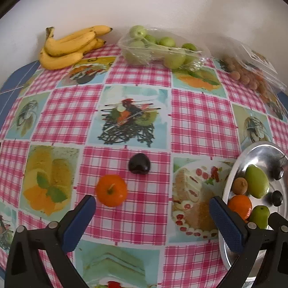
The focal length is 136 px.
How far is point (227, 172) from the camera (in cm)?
17.7
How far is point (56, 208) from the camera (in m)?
0.144
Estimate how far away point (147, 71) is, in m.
0.232
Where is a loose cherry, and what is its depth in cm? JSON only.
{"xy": [139, 164], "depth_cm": 15.4}
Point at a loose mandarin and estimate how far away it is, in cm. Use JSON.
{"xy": [111, 193], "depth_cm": 13.3}
